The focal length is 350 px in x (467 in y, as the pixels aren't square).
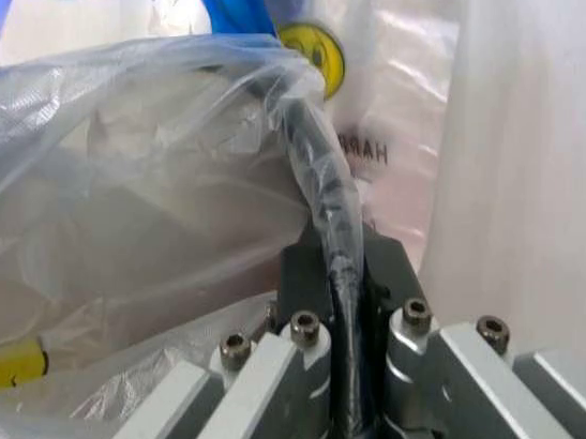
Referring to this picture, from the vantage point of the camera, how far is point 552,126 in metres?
0.309

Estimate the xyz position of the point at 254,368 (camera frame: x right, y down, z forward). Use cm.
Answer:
(-0.8, 2.4, 7.4)

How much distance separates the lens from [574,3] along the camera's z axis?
28.1 cm

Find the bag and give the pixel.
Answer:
[116,185]

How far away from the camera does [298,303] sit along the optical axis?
0.098 metres

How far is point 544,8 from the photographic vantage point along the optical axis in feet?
0.952

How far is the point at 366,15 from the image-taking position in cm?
32.2

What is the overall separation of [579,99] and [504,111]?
2.19 inches

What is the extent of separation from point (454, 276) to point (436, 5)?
215 mm

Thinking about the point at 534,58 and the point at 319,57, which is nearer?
the point at 534,58

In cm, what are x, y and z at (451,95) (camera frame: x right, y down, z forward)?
(15.5, -9.1, 33.9)

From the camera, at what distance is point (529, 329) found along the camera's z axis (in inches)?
14.38

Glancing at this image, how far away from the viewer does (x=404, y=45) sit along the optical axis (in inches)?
12.06

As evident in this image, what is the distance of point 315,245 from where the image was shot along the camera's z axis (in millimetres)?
120

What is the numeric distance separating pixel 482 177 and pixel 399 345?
1.018ft

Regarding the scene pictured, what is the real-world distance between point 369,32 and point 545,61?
0.502 ft

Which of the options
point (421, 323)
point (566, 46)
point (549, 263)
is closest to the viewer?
point (421, 323)

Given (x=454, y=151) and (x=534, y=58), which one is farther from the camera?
(x=454, y=151)
